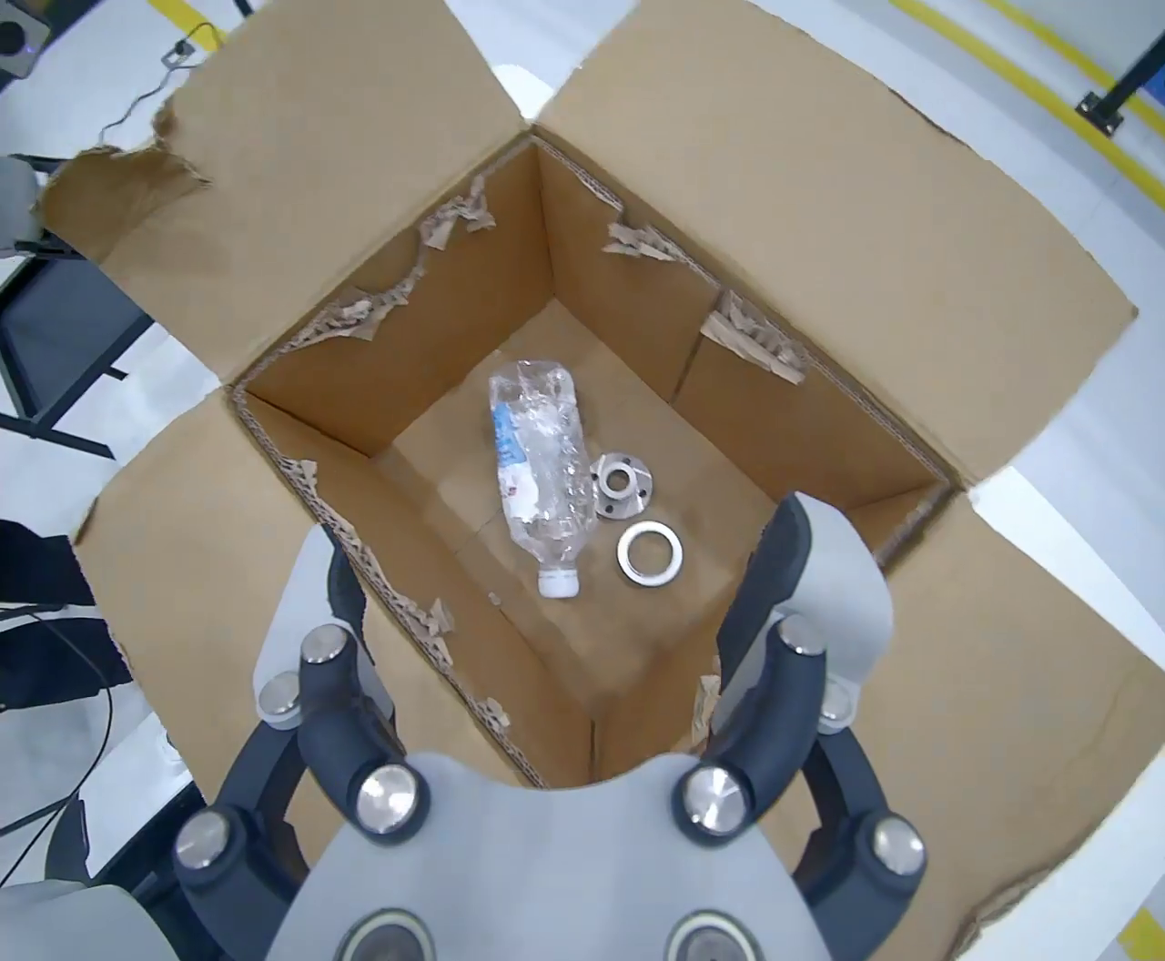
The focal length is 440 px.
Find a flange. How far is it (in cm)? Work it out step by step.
Location: (620, 485)
Opposite edges: (619, 452), (626, 520)
Size in the image = √((626 − 619)² + (520 − 452)²) = 68 px
Physical size ≈ 5.6 cm
Depth = focal length × physical size ÷ size in the image = 440 × 5.6 ÷ 68 = 36.2 cm
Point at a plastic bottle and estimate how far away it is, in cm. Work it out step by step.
Location: (543, 475)
Opposite edges: (523, 359), (566, 597)
Size in the image = √((566 − 523)² + (597 − 359)²) = 242 px
Physical size ≈ 19.2 cm
Depth = focal length × physical size ÷ size in the image = 440 × 19.2 ÷ 242 = 34.9 cm
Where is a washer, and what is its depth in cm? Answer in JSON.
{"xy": [650, 554], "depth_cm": 35.5}
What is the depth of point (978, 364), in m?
0.193
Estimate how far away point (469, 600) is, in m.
0.313
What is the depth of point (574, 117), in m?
0.239
